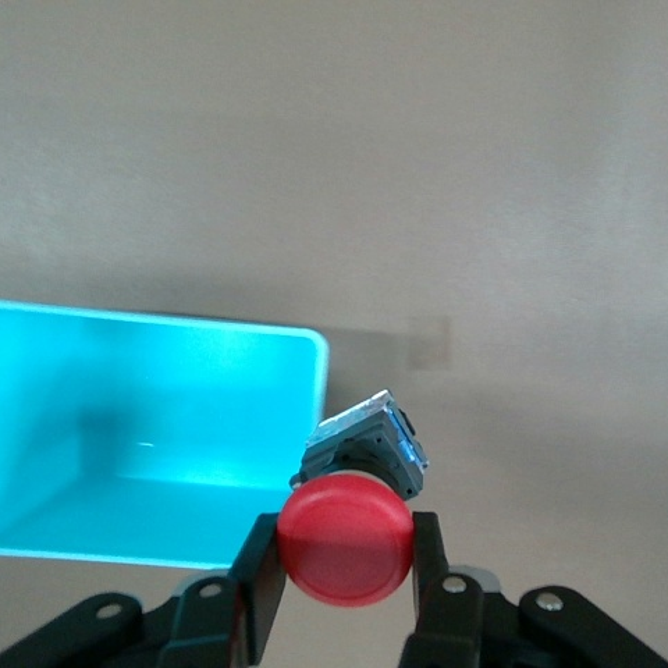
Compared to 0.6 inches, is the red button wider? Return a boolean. True
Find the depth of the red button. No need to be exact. 5 inches
